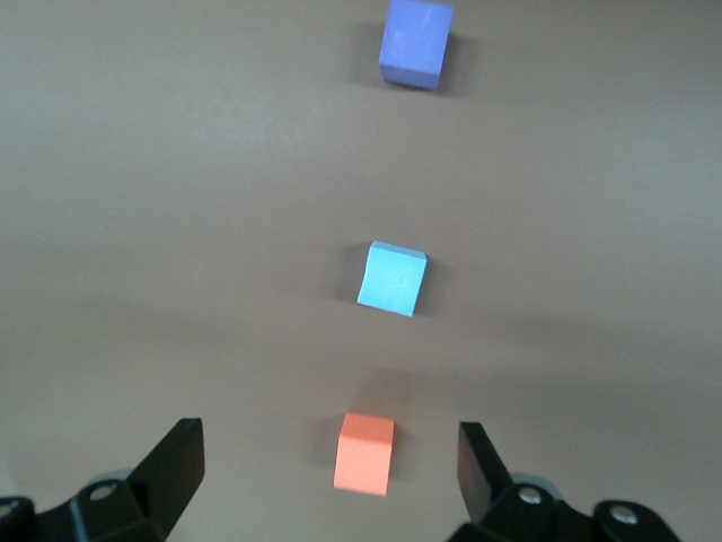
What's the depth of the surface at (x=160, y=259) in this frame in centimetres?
Maybe 53.1 centimeters.
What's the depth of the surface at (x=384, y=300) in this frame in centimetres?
Maybe 45.5 centimeters.
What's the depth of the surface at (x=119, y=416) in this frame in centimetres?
Maybe 57.5 centimeters.
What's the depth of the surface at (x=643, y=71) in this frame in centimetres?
Maybe 44.4 centimeters.
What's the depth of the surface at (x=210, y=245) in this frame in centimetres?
Maybe 52.2 centimeters.
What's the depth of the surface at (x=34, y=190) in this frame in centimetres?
Maybe 53.2 centimeters.
